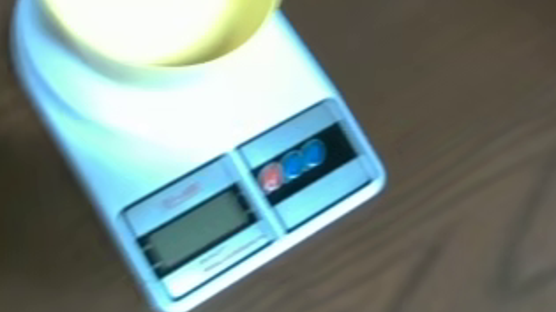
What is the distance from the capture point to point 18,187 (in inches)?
11.60

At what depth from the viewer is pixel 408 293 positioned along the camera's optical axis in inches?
13.26

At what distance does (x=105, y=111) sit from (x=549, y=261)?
27.8 cm

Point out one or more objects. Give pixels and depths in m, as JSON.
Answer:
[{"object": "scale", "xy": [221, 221], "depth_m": 0.303}]

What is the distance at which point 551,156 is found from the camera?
401 millimetres

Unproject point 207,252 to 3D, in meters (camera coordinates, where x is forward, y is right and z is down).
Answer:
(0.296, -0.037, 0.051)

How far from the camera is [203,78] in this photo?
0.946 ft

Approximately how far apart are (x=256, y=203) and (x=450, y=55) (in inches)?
7.18

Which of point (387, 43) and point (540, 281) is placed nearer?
point (540, 281)

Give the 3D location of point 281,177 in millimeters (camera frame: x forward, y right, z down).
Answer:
(322, 1, 12)

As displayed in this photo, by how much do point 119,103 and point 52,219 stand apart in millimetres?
73

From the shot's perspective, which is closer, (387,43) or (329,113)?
(329,113)

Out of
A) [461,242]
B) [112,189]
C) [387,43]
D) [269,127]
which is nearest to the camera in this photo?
[112,189]

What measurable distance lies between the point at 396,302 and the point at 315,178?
0.275ft

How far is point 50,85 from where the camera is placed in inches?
11.42

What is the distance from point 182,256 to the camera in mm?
290

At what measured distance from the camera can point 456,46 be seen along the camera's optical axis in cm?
41.5

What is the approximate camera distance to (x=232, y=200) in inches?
12.14
